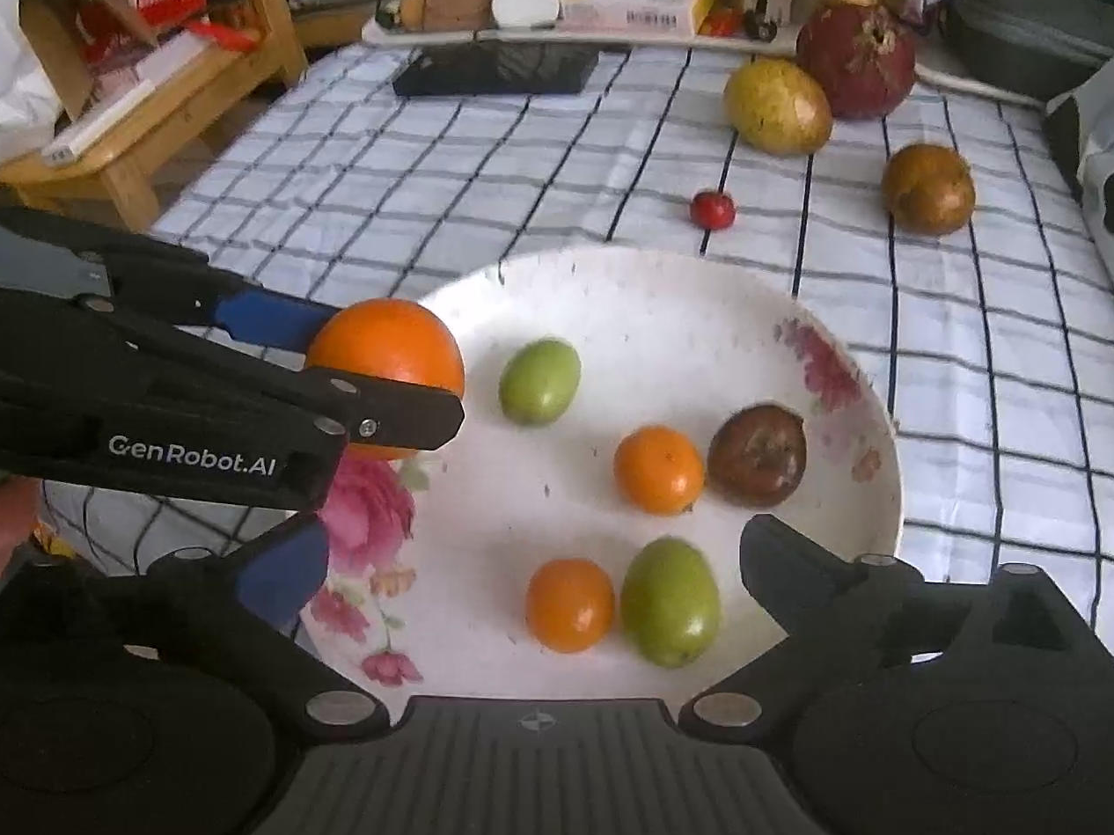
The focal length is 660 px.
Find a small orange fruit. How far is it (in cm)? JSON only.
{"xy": [569, 603], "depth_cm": 17.9}
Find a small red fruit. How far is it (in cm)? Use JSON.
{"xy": [713, 209], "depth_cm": 30.3}
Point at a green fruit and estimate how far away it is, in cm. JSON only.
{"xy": [670, 600], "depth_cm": 17.2}
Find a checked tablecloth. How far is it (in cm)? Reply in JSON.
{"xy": [387, 189], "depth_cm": 37.8}
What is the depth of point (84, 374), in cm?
9.8
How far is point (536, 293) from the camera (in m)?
0.269
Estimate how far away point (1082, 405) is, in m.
0.209
